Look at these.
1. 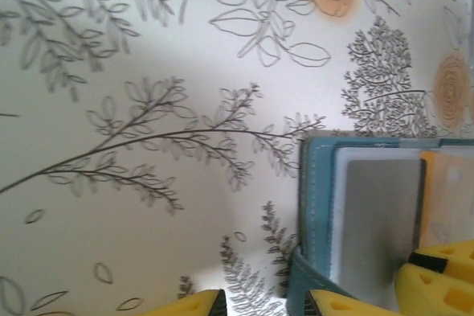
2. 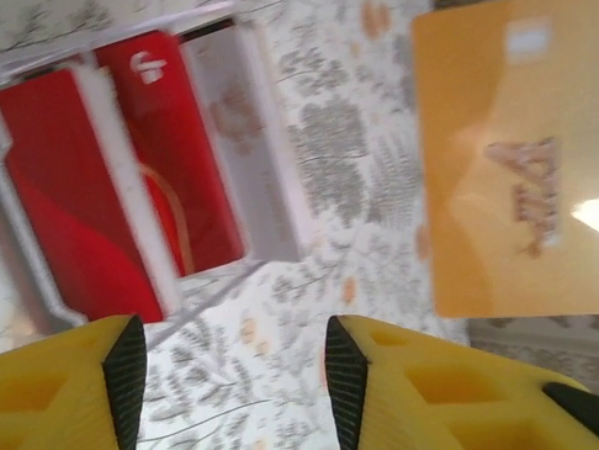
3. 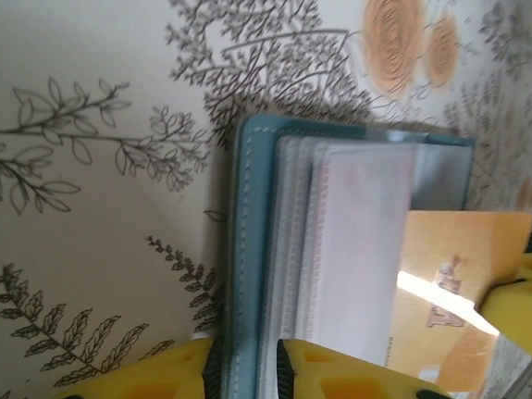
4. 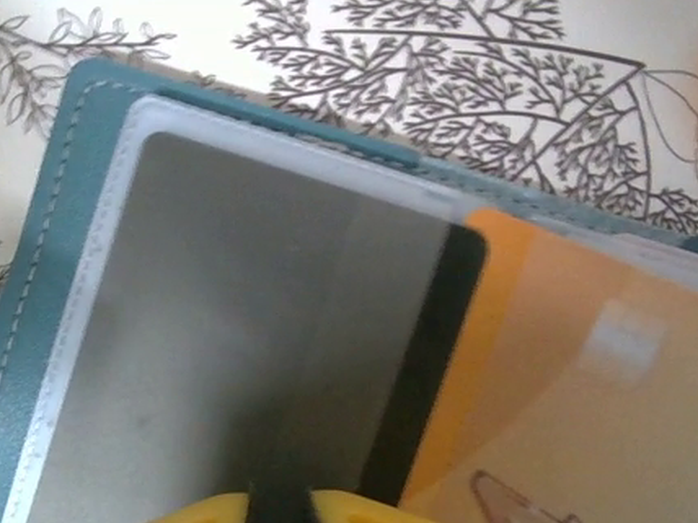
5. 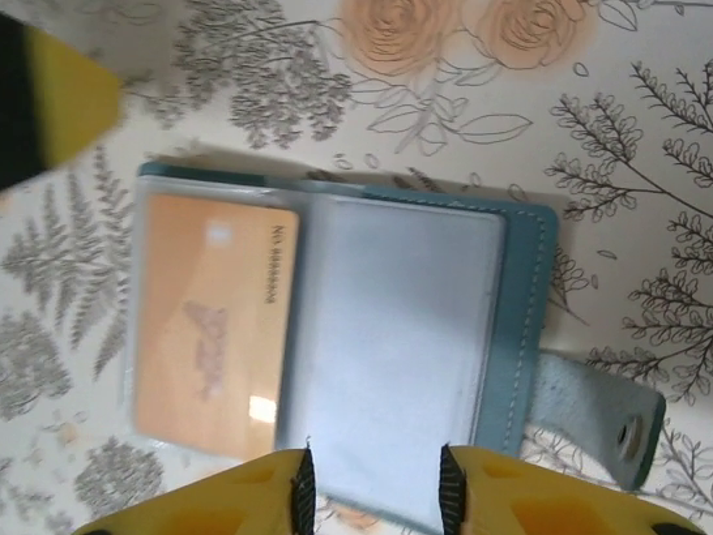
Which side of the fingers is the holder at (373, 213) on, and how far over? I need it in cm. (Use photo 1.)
right by 4.8

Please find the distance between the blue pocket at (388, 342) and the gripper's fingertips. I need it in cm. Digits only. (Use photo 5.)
7.4

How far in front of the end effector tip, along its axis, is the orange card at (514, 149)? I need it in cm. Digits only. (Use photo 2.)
4.2

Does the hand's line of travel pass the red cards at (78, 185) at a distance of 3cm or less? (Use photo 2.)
No.

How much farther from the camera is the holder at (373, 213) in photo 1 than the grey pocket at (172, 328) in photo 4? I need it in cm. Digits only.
3.9

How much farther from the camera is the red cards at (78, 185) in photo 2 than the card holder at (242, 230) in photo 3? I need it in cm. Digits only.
5.6

